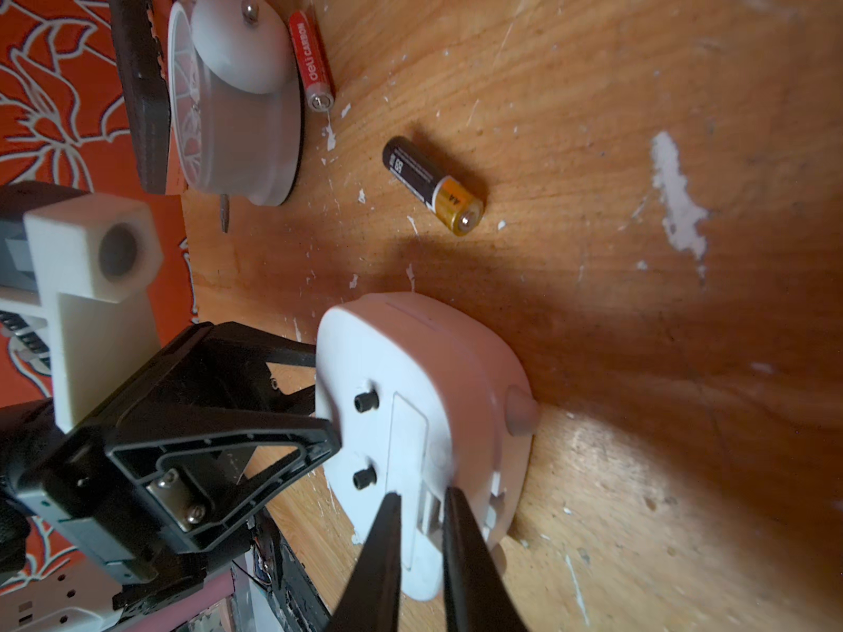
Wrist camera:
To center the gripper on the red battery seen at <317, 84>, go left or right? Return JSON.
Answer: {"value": "left"}
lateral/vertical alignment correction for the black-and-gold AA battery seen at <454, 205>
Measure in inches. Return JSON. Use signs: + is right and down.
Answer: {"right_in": 0.4, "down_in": -2.5}
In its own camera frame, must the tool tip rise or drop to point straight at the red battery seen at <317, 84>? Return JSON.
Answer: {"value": "up"}
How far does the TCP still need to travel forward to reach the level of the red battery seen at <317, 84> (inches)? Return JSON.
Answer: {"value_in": 5.9}
